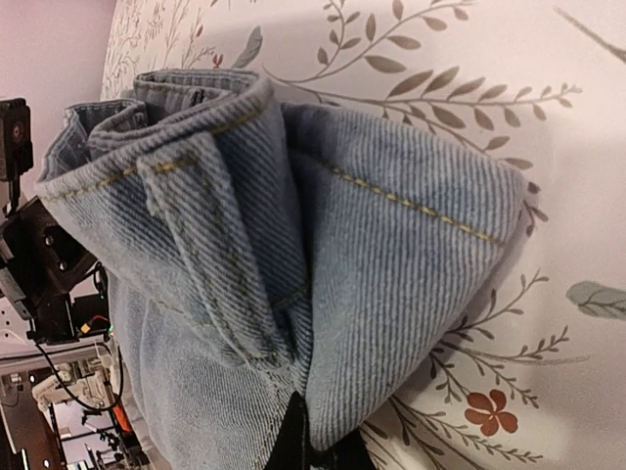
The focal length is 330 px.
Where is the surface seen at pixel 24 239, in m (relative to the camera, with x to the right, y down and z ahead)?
(-0.198, 0.004, 0.168)

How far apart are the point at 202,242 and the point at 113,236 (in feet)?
0.080

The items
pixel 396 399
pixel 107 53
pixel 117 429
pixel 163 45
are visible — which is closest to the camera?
pixel 396 399

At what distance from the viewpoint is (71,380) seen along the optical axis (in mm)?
1030

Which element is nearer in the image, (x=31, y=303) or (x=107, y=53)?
(x=31, y=303)

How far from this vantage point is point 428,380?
0.257ft

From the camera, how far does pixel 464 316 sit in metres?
0.070

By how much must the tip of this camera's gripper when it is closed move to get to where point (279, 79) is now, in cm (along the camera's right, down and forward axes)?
(-1.4, -10.7, 1.7)

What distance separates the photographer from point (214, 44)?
0.144 meters

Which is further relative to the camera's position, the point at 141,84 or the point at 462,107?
the point at 141,84

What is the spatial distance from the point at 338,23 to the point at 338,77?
0.061ft

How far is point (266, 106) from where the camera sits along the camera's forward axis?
0.234ft

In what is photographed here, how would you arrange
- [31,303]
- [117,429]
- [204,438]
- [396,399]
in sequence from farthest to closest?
1. [117,429]
2. [31,303]
3. [204,438]
4. [396,399]

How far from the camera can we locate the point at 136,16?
28.3 centimetres

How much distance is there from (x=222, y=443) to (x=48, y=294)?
185 millimetres

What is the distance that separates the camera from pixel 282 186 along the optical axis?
0.076 meters

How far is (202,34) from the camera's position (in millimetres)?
154

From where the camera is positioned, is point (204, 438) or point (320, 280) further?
point (204, 438)

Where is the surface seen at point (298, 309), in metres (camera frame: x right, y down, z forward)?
(-0.004, 0.019, 0.081)

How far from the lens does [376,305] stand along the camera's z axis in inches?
2.62

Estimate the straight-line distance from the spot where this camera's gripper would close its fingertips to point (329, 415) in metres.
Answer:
0.025

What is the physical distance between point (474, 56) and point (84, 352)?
3.012ft

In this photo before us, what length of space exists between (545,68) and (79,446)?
4.070m

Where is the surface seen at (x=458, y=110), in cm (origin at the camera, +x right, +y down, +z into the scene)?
(3.2, -2.7, 6.6)

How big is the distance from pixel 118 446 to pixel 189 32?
3.754 metres

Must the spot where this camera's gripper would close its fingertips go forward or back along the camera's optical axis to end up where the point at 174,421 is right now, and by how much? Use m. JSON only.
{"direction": "forward", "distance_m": 0.038}

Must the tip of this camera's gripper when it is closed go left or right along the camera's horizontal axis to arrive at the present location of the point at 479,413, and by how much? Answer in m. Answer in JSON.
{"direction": "right", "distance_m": 0.039}
